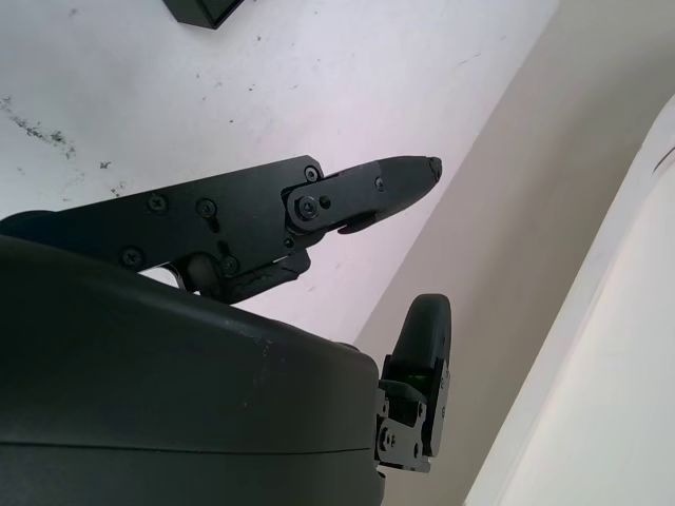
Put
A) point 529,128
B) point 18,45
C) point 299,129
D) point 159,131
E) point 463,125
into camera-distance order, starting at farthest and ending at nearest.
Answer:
1. point 529,128
2. point 463,125
3. point 299,129
4. point 159,131
5. point 18,45

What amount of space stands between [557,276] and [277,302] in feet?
2.005

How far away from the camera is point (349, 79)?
0.402 meters

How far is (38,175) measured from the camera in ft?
0.734

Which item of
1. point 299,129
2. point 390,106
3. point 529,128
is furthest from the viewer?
point 529,128

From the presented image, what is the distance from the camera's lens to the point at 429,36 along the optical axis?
1.602ft

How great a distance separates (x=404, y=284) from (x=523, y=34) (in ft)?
1.619

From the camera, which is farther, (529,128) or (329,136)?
(529,128)

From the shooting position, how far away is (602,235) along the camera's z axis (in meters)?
0.684

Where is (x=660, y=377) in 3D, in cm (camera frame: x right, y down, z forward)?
(54.8, 21.6, 71.6)

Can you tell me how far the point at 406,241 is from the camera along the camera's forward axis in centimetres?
68.2

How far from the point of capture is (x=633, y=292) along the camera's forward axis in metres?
0.781

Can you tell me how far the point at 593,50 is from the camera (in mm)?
844

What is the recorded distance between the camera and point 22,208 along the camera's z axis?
8.79 inches

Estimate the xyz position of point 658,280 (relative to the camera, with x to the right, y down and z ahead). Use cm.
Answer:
(59.2, 5.0, 77.8)

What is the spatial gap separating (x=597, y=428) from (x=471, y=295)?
308 mm

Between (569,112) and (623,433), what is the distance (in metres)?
0.608

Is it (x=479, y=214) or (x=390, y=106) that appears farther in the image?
(x=479, y=214)

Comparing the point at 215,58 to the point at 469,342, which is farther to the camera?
the point at 469,342

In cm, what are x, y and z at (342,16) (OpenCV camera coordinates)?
(-0.4, -20.8, 36.0)

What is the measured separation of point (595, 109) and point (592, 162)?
0.111m

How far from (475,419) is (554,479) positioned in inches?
6.12

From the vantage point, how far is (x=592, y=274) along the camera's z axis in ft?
2.180
